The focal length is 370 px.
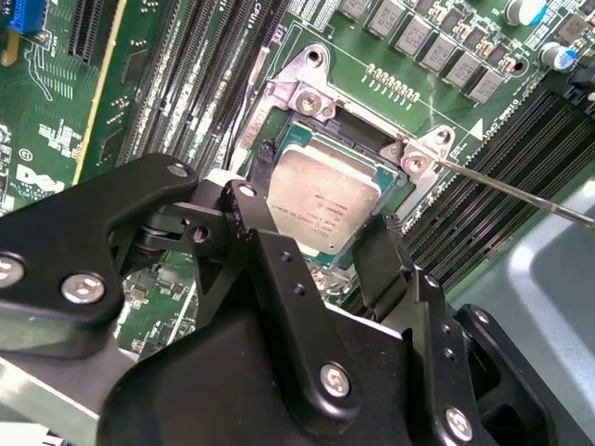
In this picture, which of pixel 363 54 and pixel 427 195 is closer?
pixel 363 54

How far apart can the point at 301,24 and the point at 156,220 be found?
0.254 feet

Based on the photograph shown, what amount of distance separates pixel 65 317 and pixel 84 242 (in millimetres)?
17

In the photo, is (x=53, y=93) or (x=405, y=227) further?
(x=405, y=227)

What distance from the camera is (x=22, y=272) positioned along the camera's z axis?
0.057m

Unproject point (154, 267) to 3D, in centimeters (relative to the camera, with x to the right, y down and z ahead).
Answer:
(-6.8, 2.2, 17.7)

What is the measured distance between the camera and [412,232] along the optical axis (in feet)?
0.529

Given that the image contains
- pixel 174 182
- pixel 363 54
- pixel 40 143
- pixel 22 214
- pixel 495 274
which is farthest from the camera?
pixel 495 274

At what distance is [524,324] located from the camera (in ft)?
0.483

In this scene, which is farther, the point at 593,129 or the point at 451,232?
the point at 451,232

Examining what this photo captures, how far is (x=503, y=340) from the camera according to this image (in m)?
0.106

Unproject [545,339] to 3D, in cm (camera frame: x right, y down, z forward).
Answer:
(9.4, 4.5, 13.8)

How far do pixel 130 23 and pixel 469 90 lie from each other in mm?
107

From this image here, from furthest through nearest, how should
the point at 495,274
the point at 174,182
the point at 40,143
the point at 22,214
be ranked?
1. the point at 495,274
2. the point at 40,143
3. the point at 174,182
4. the point at 22,214

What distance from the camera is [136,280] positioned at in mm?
182

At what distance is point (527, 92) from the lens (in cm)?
12.9

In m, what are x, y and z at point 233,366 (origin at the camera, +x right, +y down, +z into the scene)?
(-0.011, 0.025, 0.064)

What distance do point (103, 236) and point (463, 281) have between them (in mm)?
159

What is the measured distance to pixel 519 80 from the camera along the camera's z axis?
0.126 meters

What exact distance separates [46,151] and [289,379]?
14.0 cm

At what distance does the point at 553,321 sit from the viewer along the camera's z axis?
139mm

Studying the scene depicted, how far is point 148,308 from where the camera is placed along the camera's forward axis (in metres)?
0.194

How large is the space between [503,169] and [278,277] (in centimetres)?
11.2
